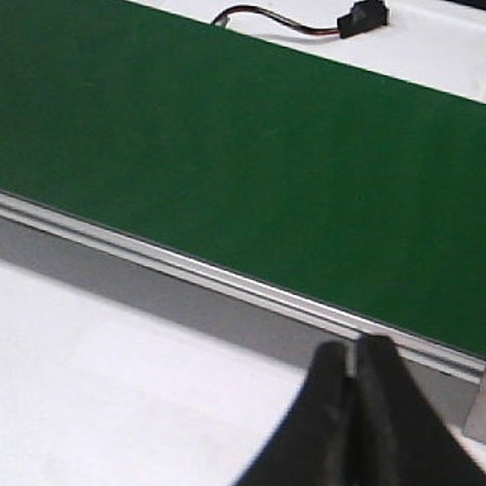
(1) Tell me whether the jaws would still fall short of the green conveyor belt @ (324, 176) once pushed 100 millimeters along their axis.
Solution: Yep.
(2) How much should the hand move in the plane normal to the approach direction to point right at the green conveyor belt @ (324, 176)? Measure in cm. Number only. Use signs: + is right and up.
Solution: -1.7, -4.9
